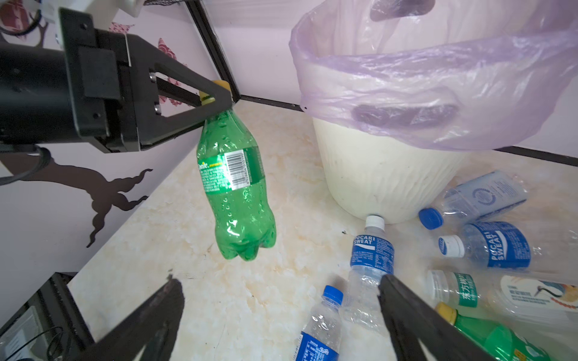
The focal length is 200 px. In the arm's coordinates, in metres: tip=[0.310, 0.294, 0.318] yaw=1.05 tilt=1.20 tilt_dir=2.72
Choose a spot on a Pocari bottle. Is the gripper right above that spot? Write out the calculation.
Pocari bottle: pixel (372, 252)
Going straight down, the gripper lands at: (324, 335)
Gap right in the picture ≈ 0.087 m
Gap up in the picture ≈ 0.091 m
Picture right, in the arm's axes = (cos(yaw), sin(yaw)) = (cos(1.05), sin(1.05)) = (0.498, 0.867)
Picture up, in the arm's axes = (-sin(yaw), cos(yaw)) = (-0.867, 0.498)
Move = gap right × picture right + gap up × picture up = 0.087 × (0.498, 0.867) + 0.091 × (-0.867, 0.498) = (-0.036, 0.121) m
New position = tip + move = (0.310, 0.294) + (-0.036, 0.121) = (0.274, 0.415) m
Distance to move = √((-0.036)² + 0.121²) = 0.126 m
Lined up (within 0.02 m)? 0.126 ≥ 0.02, so no
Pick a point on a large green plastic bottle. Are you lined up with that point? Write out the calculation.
Large green plastic bottle: pixel (227, 151)
Going straight down, the gripper lands at: (324, 335)
Gap right in the picture ≈ -0.048 m
Gap up in the picture ≈ 0.106 m
Picture right, in the arm's axes = (cos(yaw), sin(yaw)) = (cos(1.05), sin(1.05)) = (0.498, 0.867)
Picture up, in the arm's axes = (-sin(yaw), cos(yaw)) = (-0.867, 0.498)
Move = gap right × picture right + gap up × picture up = -0.048 × (0.498, 0.867) + 0.106 × (-0.867, 0.498) = (-0.116, 0.011) m
New position = tip + move = (0.310, 0.294) + (-0.116, 0.011) = (0.194, 0.305) m
Distance to move = √((-0.116)² + 0.011²) = 0.117 m
Lined up (within 0.02 m)? 0.117 ≥ 0.02, so no
